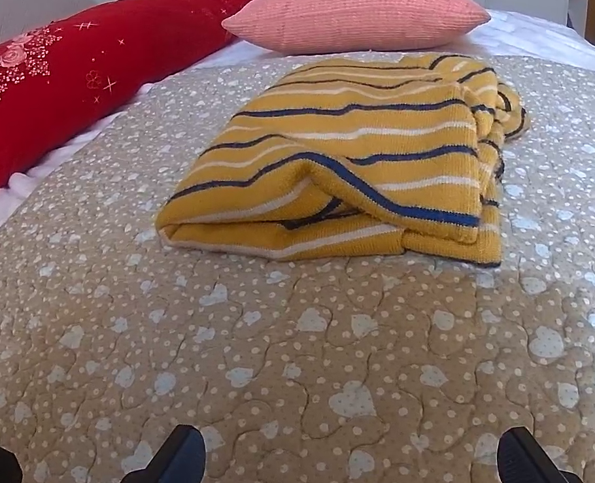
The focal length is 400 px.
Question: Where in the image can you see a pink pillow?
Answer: (x=358, y=8)

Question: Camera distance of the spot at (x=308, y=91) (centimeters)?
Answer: In camera coordinates, the spot at (x=308, y=91) has a depth of 28.3 centimeters.

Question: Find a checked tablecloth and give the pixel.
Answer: I'd need a view that shows the checked tablecloth, and this one doesn't.

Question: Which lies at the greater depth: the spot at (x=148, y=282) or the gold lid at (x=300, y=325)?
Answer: I can't find the gold lid in this picture.

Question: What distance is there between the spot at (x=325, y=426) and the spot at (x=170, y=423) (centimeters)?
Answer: The real-world distance between the spot at (x=325, y=426) and the spot at (x=170, y=423) is approximately 6.9 centimeters.

